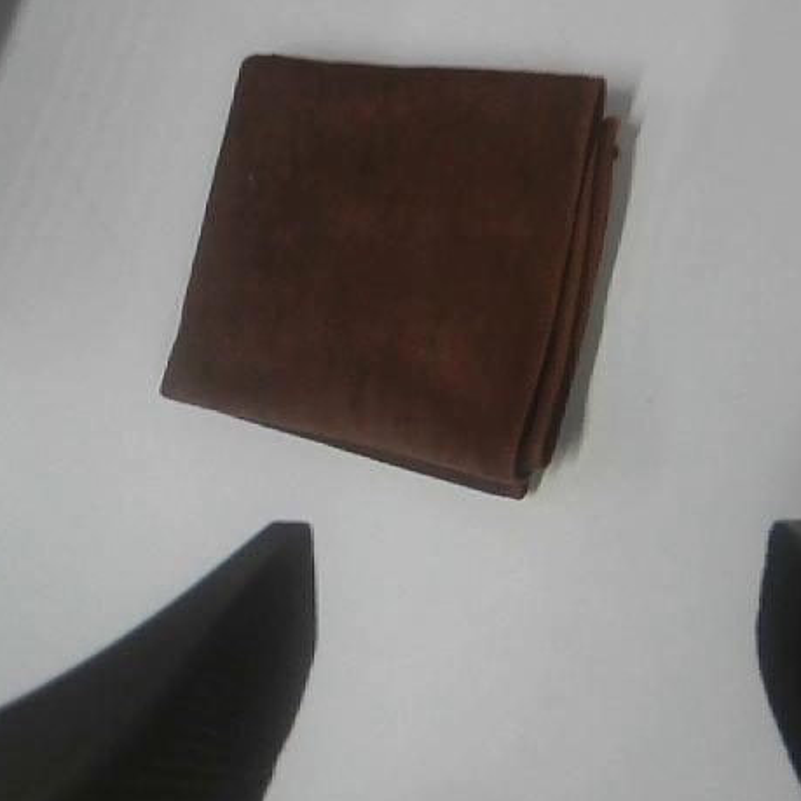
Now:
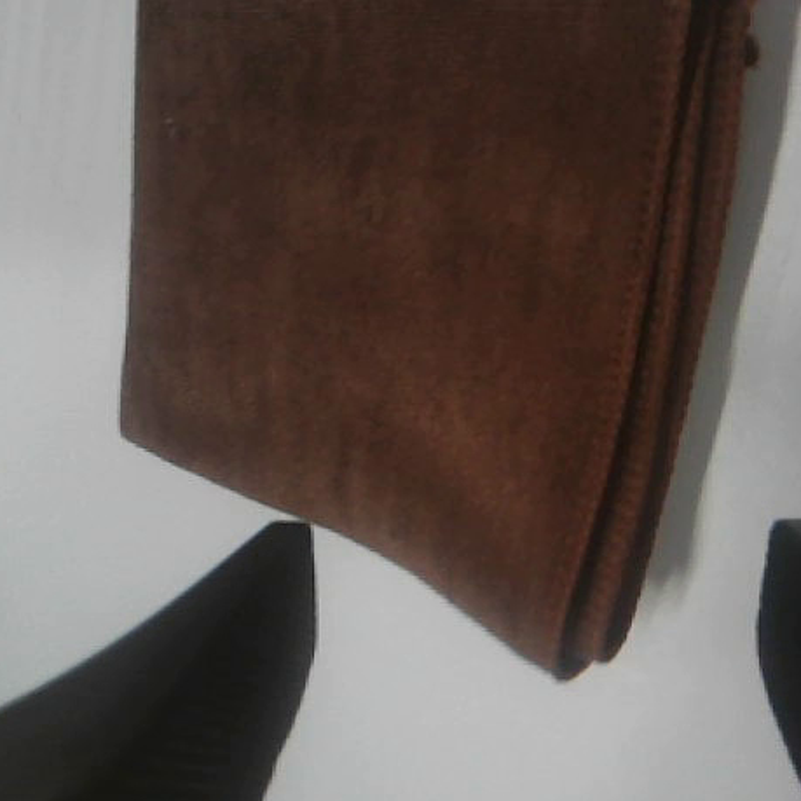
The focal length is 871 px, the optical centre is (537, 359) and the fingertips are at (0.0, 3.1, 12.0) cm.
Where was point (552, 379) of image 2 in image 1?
[509, 316]
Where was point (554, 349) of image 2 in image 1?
[511, 299]
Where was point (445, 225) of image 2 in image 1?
[446, 233]
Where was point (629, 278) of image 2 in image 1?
[556, 257]
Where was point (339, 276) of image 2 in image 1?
[368, 267]
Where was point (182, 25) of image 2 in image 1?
[272, 123]
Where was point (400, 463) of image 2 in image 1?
[403, 379]
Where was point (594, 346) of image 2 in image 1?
[535, 293]
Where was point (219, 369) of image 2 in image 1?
[265, 334]
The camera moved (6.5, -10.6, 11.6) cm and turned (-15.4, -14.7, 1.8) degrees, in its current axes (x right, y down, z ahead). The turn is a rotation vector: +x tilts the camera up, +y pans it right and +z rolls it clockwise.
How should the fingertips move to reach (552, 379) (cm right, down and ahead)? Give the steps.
In image 1: (509, 316)
Lens distortion: small
Without the rotation = (509, 316) rotated by (15.4, 14.7, -1.8) degrees = (736, 64)
Shift in y = 64 - 379 = -315 px
Pixels from centre = 64 - 359 = -295 px
Depth = (focal length * move down - pixels from centre * move ahead) / shift = (871 * (-10.6) - (-295) * 11.6) / (-315) = (-9232.6 - (-3422)) / (-315) = -5810.6 / (-315) = 18.4 cm
Right of the camera = (x - centre x) * depth / focal length = (552 - 537) * 18.4 / 871 = 0.3 cm
Down from the camera = (y - centre y) * depth / focal length = (379 - 359) * 18.4 / 871 = 0.4 cm
From the fingertips = (right, down, depth) - fingertips = (0.3, 0.4, 18.4) - (0.0, 3.1, 12.0) = (0.3, -2.7, 6.4) cm
Is that point where the fingertips would close? no
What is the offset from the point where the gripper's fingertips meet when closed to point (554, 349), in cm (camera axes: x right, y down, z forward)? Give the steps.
In image 1: (511, 299)
Lens distortion: small
Without the rotation = (511, 299) rotated by (15.4, 14.7, -1.8) degrees = (738, 44)
Shift in y = 44 - 349 = -305 px
Pixels from centre = 44 - 359 = -315 px
Depth = (focal length * move down - pixels from centre * move ahead) / shift = (871 * (-10.6) - (-315) * 11.6) / (-305) = (-9232.6 - (-3654)) / (-305) = -5578.6 / (-305) = 18.3 cm
Right of the camera = (x - centre x) * depth / focal length = (554 - 537) * 18.3 / 871 = 0.4 cm
Down from the camera = (y - centre y) * depth / focal length = (349 - 359) * 18.3 / 871 = -0.2 cm
From the fingertips = (right, down, depth) - fingertips = (0.4, -0.2, 18.3) - (0.0, 3.1, 12.0) = (0.4, -3.3, 6.3) cm
Is that point where the fingertips would close? no
